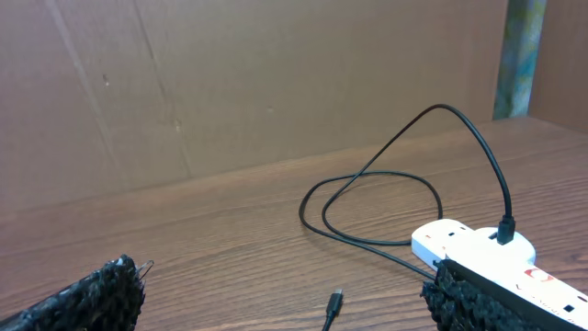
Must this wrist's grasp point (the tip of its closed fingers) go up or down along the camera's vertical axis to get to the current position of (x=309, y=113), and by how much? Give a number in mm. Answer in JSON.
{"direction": "up", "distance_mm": 139}

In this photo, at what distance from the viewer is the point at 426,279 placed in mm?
303

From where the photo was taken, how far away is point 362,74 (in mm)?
588

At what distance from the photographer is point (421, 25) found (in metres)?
0.560

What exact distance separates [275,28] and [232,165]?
0.936 ft

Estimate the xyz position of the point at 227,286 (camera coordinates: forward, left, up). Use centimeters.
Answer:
(34.5, 7.4, -14.1)

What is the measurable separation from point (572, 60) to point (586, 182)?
26.9cm

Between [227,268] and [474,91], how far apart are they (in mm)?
598

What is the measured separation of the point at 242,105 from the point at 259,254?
1.044 ft

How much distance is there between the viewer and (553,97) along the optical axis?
575mm

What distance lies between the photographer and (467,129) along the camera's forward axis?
623 mm

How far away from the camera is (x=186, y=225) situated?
47.6 cm

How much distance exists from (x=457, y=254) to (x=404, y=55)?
17.20 inches

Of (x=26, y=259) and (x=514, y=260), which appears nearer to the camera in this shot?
(x=514, y=260)

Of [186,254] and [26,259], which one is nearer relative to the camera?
[186,254]

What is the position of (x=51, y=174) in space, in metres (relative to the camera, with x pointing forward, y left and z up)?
(0.616, 0.501, -0.021)

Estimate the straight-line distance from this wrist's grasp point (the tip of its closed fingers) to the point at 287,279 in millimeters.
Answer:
262

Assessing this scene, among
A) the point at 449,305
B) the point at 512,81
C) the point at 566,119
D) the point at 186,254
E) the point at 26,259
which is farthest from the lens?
the point at 512,81

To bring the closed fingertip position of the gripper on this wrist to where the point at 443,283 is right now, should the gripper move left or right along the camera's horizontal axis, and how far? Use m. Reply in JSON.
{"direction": "right", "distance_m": 0.046}

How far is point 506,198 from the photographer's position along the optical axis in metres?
0.248

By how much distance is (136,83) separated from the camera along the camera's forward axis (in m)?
0.562

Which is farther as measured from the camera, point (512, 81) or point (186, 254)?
point (512, 81)

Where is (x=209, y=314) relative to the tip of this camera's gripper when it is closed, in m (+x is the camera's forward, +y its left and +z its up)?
(0.218, 0.086, -0.124)

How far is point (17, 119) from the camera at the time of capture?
0.570 metres

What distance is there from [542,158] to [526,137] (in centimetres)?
9.0

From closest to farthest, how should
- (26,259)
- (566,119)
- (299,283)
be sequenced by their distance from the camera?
(299,283) → (26,259) → (566,119)

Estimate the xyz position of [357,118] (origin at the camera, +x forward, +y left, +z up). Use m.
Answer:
(0.622, -0.138, 0.096)
